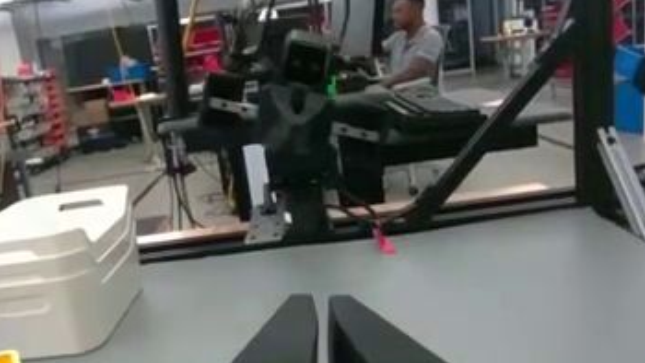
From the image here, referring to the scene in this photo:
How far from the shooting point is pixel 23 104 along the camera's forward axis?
4.379 meters

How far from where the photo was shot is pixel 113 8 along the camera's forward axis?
454.8 cm

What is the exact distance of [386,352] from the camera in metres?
0.079

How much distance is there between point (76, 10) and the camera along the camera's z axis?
14.808ft

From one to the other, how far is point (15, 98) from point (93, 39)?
0.740 m

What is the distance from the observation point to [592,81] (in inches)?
31.14

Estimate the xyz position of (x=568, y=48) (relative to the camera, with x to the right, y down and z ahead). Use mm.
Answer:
(305, -165, 786)

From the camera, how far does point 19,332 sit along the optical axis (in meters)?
0.565

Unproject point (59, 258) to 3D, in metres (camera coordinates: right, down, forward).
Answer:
(-0.249, 0.073, 0.541)

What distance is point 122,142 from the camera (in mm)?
4589

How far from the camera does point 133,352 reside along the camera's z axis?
0.593 m

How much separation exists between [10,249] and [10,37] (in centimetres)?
462.7

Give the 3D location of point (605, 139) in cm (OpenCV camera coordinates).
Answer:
(35.9, -5.3, 80.1)

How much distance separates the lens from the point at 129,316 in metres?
0.672
